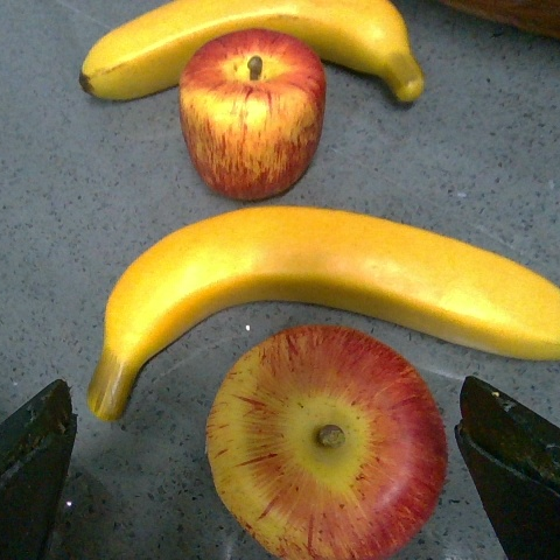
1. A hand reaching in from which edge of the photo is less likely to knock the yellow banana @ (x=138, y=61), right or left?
right
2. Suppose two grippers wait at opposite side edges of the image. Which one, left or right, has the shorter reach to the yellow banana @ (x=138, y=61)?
left
